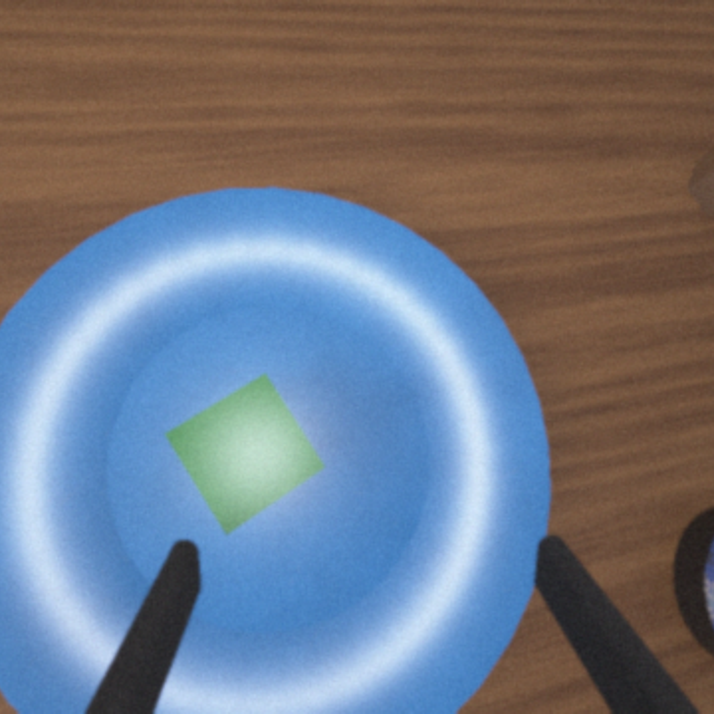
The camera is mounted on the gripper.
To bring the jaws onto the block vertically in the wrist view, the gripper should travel 26 mm up.
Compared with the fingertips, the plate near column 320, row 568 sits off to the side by 15 mm to the left.
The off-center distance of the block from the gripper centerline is 36 mm to the left.
